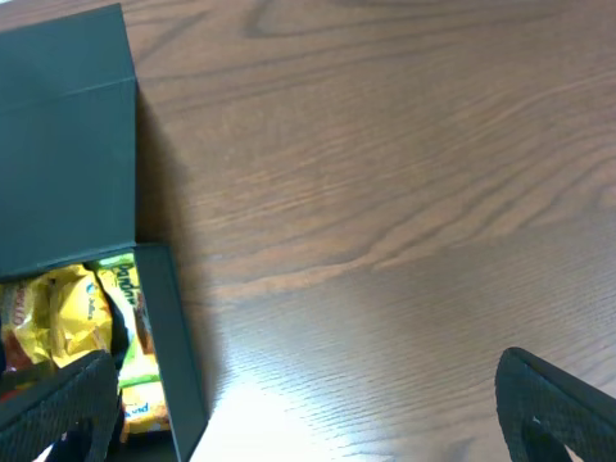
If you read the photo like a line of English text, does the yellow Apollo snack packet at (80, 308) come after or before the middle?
before
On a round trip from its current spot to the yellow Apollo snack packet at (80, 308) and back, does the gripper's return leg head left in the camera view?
no
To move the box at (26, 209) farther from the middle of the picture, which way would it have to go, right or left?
left
